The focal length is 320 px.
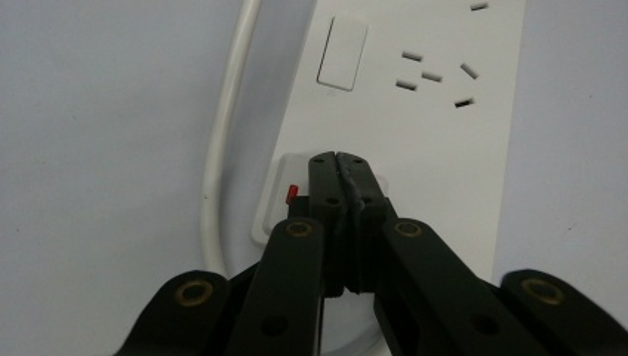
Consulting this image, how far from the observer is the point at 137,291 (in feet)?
0.41

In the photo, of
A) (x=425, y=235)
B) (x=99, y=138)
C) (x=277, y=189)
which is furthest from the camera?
(x=99, y=138)

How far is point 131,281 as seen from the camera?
4.91 inches

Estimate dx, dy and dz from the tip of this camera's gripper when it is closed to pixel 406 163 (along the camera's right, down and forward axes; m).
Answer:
(0.024, -0.007, 0.005)

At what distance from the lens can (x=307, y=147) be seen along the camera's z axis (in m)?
0.12

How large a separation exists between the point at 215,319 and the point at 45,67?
14.9cm

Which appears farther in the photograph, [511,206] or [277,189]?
[511,206]

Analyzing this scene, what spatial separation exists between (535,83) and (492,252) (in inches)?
3.76

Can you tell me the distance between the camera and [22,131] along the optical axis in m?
0.13

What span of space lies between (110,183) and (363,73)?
0.364 feet

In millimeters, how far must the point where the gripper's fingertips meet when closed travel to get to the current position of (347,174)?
21

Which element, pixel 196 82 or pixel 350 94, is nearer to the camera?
pixel 350 94

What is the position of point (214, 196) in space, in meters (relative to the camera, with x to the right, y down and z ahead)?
(-0.038, 0.007, 0.122)

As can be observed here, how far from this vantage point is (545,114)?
153mm

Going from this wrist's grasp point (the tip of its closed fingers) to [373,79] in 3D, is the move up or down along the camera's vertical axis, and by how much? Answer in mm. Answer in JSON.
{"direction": "up", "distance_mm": 39}

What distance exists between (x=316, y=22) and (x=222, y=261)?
9.9cm

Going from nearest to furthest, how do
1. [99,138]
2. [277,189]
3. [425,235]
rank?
[425,235]
[277,189]
[99,138]

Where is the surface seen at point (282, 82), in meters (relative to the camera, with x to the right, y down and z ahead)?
(-0.014, -0.043, 0.145)

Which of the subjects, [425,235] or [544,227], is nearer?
[425,235]

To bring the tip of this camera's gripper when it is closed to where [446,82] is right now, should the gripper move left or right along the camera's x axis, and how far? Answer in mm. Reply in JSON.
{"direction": "right", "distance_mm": 42}

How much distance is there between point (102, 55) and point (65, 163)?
0.05 m

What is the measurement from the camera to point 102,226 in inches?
5.03

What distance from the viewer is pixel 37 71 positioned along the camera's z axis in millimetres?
137

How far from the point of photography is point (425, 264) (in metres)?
0.06

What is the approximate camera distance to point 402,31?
127 millimetres

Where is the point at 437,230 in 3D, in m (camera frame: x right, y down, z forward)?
(0.044, 0.018, 0.113)

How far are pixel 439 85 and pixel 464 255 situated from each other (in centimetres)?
6.4
